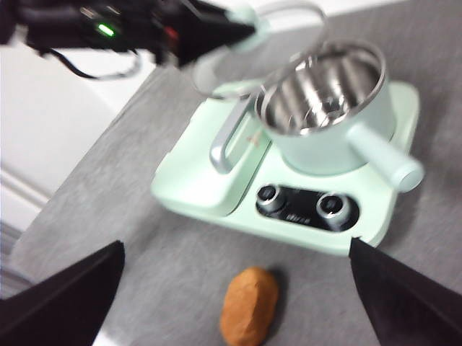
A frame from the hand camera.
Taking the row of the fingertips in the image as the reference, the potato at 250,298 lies below it.
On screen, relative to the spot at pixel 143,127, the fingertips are lower.
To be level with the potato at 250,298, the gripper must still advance 18.7 cm.
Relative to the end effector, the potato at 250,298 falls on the right.
